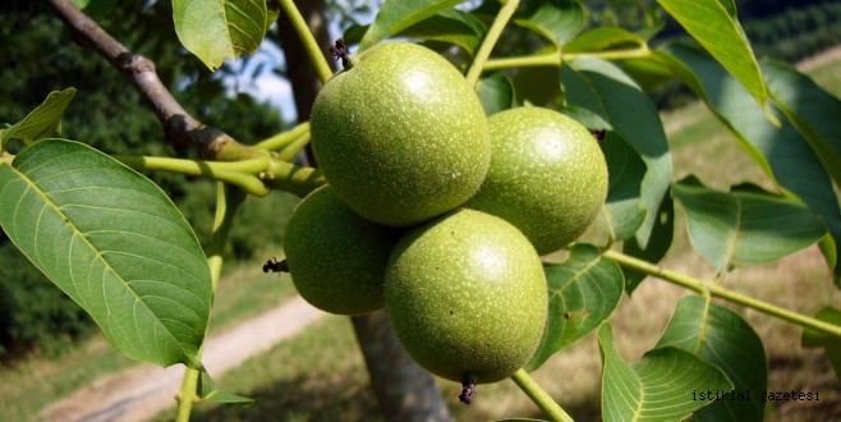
How far is the green walnut located at (400, 134) from me, looking through this camera? Answer in a sentence.
From the viewpoint of this photo, the green walnut located at (400, 134) is 11.5 inches away.
Determine the physical width of the green walnut located at (400, 134). Answer in a sentence.
The width of the green walnut located at (400, 134) is 1.8 inches.
